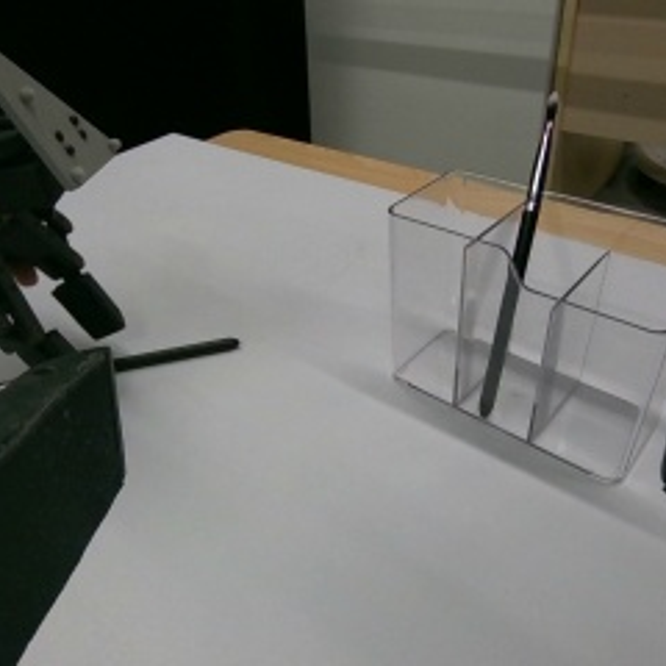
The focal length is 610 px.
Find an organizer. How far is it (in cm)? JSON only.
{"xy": [609, 287], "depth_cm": 27.7}
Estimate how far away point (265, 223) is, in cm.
49.9
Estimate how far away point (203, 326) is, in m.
0.385
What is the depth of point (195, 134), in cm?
161.2
